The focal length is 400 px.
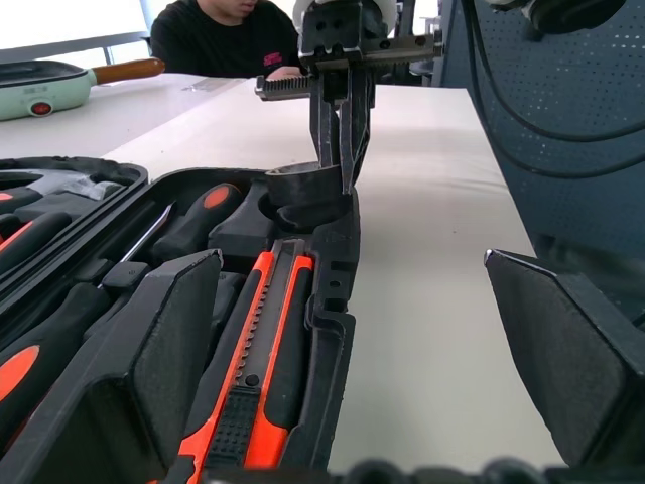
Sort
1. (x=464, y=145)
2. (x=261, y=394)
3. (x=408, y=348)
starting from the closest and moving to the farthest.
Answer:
(x=261, y=394) → (x=408, y=348) → (x=464, y=145)

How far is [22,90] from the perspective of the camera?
1.654ft

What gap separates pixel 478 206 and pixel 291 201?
0.524 ft

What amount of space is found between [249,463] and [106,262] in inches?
5.23

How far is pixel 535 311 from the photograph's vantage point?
80 mm

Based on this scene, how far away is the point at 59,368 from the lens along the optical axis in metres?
0.147

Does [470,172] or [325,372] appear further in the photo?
[470,172]

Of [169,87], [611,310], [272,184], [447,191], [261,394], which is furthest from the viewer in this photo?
[169,87]

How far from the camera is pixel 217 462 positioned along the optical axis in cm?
11.6

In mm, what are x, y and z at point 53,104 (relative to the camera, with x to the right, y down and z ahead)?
(-362, -192, 537)

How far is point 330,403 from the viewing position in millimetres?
129

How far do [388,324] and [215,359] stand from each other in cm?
8.5

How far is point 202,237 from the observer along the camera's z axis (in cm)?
22.0

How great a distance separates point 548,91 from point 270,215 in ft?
3.031

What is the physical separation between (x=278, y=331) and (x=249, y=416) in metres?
0.040

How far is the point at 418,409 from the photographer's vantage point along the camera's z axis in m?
0.153

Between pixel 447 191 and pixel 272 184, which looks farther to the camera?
pixel 447 191

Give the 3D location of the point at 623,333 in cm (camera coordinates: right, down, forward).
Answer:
(4.8, 1.4, 6.2)

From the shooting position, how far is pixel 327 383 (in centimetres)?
13.7

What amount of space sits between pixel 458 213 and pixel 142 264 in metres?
0.217

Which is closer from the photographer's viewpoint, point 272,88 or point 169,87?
point 272,88

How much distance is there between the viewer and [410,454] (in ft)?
0.452

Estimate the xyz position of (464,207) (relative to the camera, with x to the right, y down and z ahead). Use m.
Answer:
(0.111, -0.029, 0.306)
